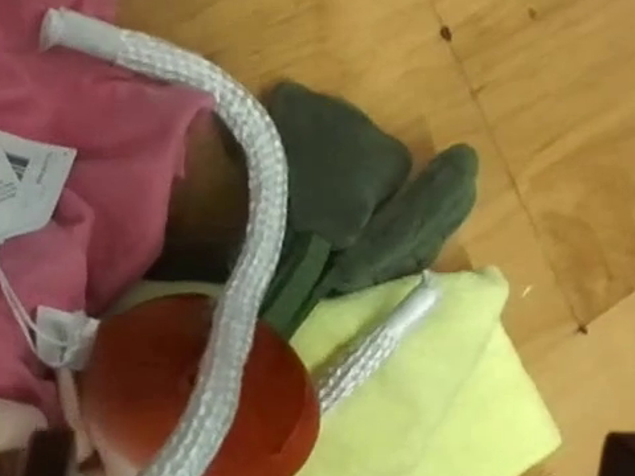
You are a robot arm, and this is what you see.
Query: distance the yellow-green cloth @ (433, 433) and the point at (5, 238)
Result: 0.182 m
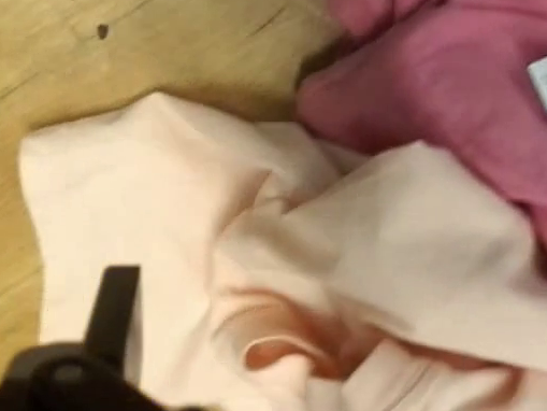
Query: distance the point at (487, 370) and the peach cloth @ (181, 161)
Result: 0.148 m
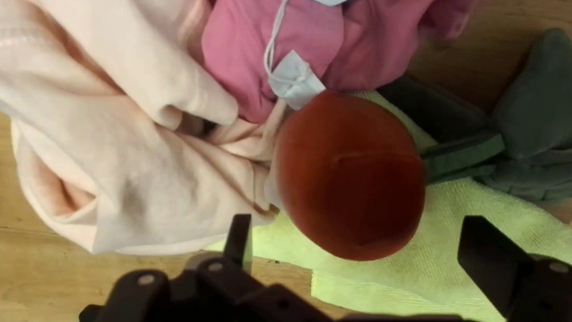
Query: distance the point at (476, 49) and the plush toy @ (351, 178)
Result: 0.125 m
